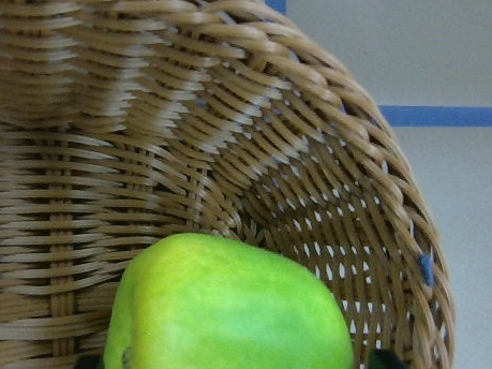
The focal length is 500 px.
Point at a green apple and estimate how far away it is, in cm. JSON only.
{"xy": [229, 350], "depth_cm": 14.2}
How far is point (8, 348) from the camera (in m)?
0.187
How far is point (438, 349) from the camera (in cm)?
17.3
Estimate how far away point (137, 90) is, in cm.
17.5
